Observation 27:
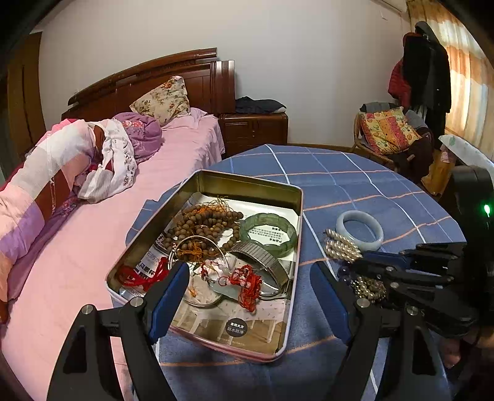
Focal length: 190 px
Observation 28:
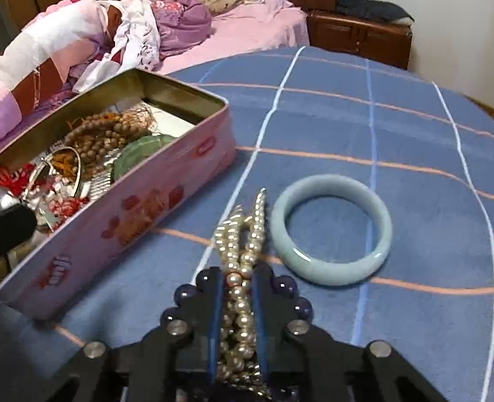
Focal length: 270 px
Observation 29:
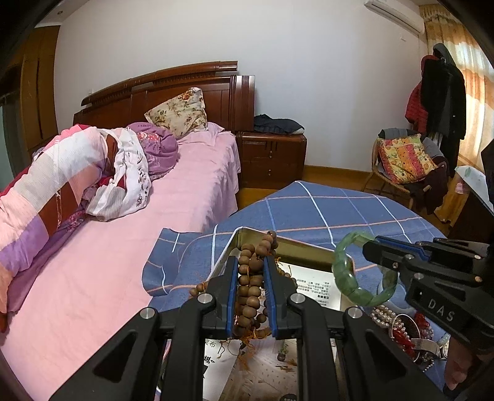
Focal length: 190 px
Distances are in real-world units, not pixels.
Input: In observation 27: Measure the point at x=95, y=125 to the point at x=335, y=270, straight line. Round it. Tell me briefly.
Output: Roughly 102 centimetres.
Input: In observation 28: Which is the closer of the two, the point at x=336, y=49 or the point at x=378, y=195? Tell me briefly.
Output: It's the point at x=378, y=195.
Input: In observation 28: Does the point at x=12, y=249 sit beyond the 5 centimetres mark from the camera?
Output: yes
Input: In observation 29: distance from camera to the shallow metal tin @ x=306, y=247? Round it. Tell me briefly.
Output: Depth: 22 centimetres.
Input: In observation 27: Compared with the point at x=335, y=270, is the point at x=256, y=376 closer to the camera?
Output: yes
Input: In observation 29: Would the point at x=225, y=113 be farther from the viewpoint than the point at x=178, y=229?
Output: yes
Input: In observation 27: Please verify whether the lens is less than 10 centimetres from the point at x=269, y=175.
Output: no
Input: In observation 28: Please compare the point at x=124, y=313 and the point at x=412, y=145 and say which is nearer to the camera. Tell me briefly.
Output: Pretty sure it's the point at x=124, y=313.
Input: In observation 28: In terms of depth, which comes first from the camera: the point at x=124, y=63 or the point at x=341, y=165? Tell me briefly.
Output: Looks like the point at x=341, y=165.
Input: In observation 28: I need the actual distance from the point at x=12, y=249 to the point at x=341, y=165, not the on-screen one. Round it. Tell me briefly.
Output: About 20 centimetres.
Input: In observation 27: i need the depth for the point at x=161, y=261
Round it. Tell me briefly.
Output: It's roughly 17 centimetres from the lens.
